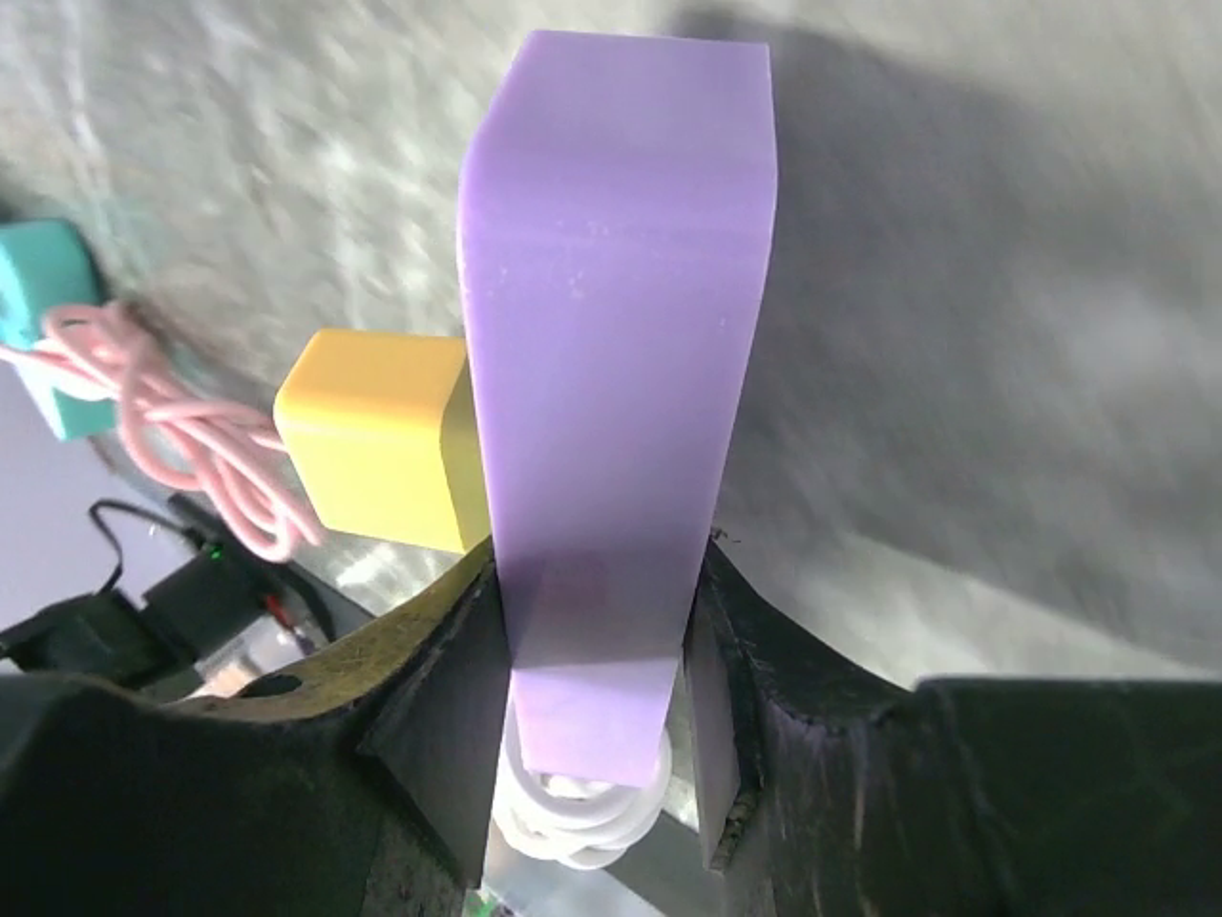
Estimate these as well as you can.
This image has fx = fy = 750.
If the robot picked up the yellow block @ [379, 461], which horizontal direction would it need to carry it to reach the purple plug?
right

Thinking about the yellow block @ [379, 461], would the purple plug need to go farther away from the camera or closer to the camera to end up in the same spot?
farther

Would a finger opening of 0.014 m be too small for the purple plug?
yes

